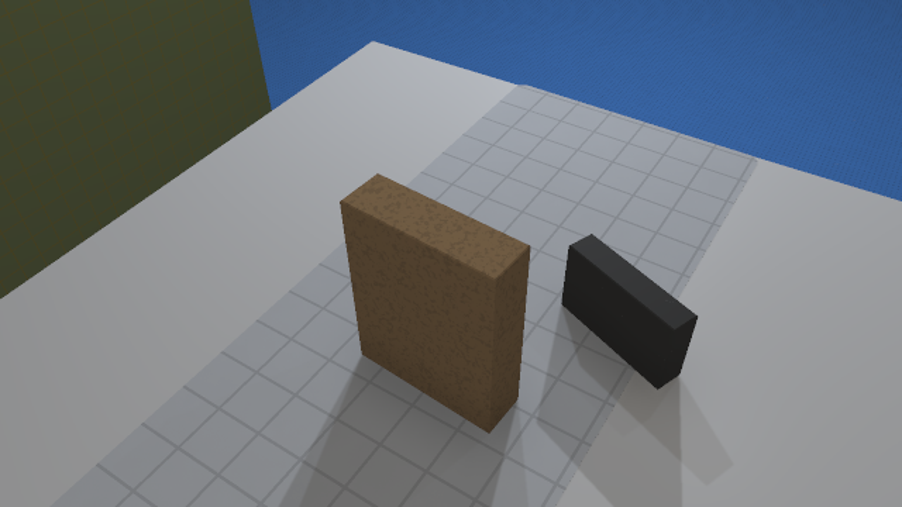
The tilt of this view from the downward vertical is 47°.
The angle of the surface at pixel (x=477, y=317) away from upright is 0°.
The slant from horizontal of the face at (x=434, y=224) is 0°.
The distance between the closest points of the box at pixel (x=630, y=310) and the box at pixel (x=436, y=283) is 7.8 cm.
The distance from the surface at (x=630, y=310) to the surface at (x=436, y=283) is 14.1 cm.
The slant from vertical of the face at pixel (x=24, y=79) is 0°.
